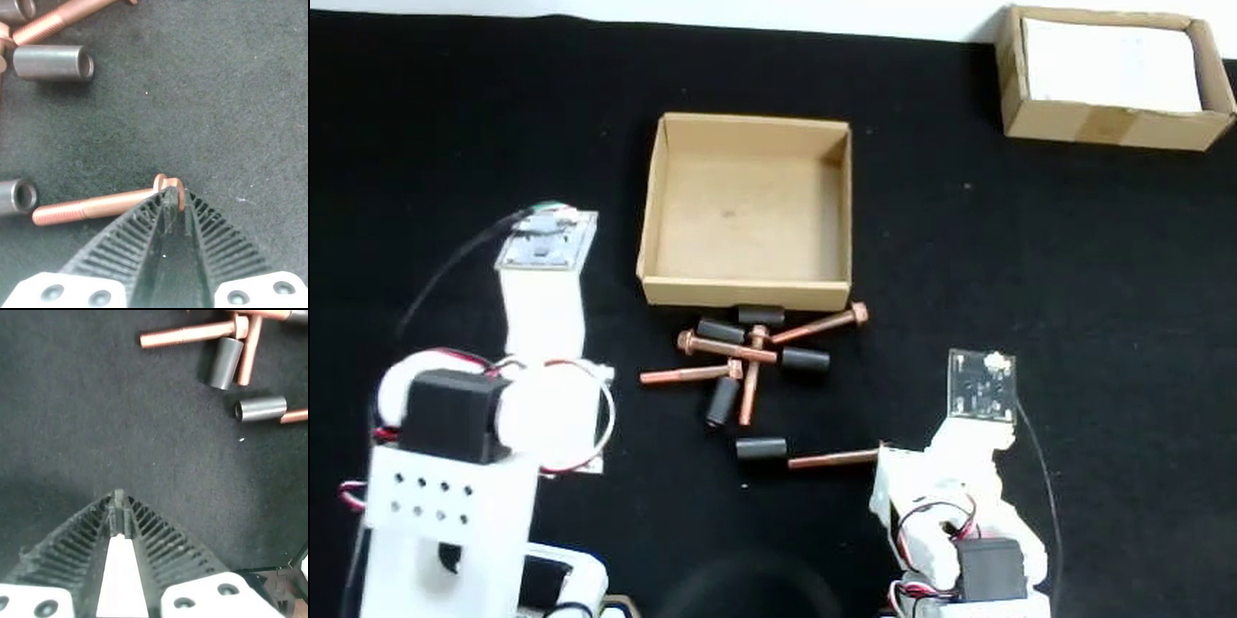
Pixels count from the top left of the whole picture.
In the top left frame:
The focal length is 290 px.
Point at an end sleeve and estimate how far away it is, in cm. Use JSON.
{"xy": [10, 196], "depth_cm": 14.2}
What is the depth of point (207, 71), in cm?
15.1
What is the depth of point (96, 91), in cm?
15.9
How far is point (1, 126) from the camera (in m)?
0.165
